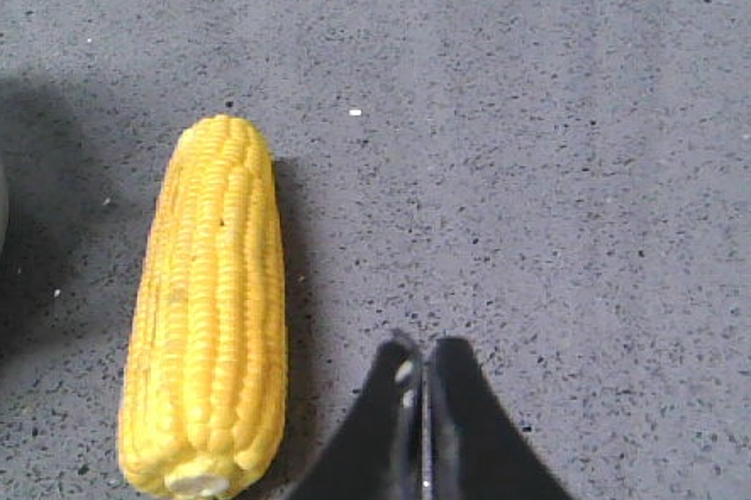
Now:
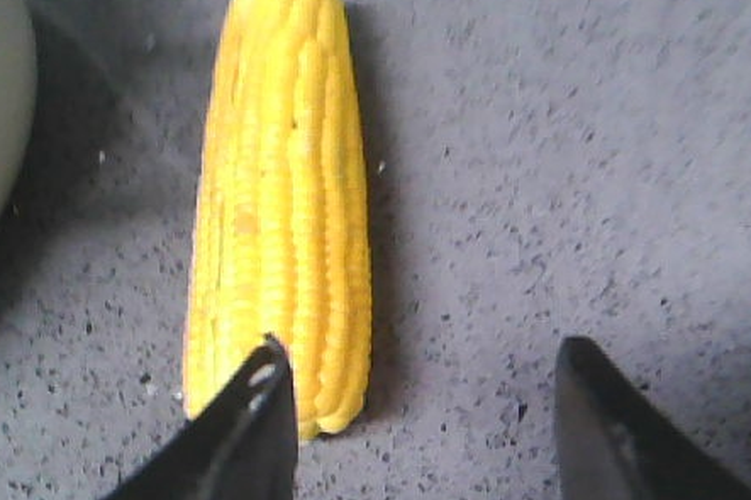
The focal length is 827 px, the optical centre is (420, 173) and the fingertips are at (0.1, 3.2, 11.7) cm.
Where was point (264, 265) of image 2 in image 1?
[191, 325]
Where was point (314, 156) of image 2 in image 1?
[238, 245]
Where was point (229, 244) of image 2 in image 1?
[163, 314]
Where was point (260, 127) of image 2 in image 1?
[193, 226]
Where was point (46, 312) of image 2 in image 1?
out of view
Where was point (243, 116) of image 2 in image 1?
[180, 220]
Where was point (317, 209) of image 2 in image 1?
[239, 283]
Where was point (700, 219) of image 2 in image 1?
[567, 294]
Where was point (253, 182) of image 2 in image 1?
[185, 265]
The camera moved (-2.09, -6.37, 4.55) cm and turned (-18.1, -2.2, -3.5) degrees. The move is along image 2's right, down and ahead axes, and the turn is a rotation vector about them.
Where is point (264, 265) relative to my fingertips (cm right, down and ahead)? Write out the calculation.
Same point in image 1: (191, 325)
Lens distortion: small
Corrected for the turn = (191, 325) rotated by (18.1, 2.2, 3.5) degrees = (225, 48)
Parallax in y = 48 − 265 = -217 px
Pixels from centre = 48 − 173 = -125 px
Depth = (focal length × move down − pixels from centre × move ahead) ÷ parallax = (827 × (-6.37) − (-125) × 4.55) ÷ (-217) = (-5267.99 − (-568.75)) ÷ (-217) = -4699.24 ÷ (-217) = 21.7 cm
Right of the camera = (x − centre x) × depth ÷ focal length = (264 − 420) × 21.7 ÷ 827 = -4.1 cm
Down from the camera = (y − centre y) × depth ÷ focal length = (265 − 173) × 21.7 ÷ 827 = 2.4 cm
Offset = (right, down, depth) − fingertips = (-4.1, 2.4, 21.7) − (0.1, 3.2, 11.7) = (-4.2, -0.8, 10.0) cm
Between the fingers? no
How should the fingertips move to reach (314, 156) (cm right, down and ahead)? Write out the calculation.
Same point in image 1: (238, 245)
Lens distortion: small
Corrected for the turn = (238, 245) rotated by (18.1, 2.2, 3.5) degrees = (271, -30)
Parallax in y = -30 − 156 = -186 px
Pixels from centre = -30 − 173 = -203 px
Depth = (focal length × move down − pixels from centre × move ahead) ÷ parallax = (827 × (-6.37) − (-203) × 4.55) ÷ (-186) = (-5267.99 − (-923.65)) ÷ (-186) = -4344.34 ÷ (-186) = 23.4 cm
Right of the camera = (x − centre x) × depth ÷ focal length = (314 − 420) × 23.4 ÷ 827 = -3.0 cm
Down from the camera = (y − centre y) × depth ÷ focal length = (156 − 173) × 23.4 ÷ 827 = -0.5 cm
Offset = (right, down, depth) − fingertips = (-3.0, -0.5, 23.4) − (0.1, 3.2, 11.7) = (-3.1, -3.7, 11.7) cm
Between the fingers? no
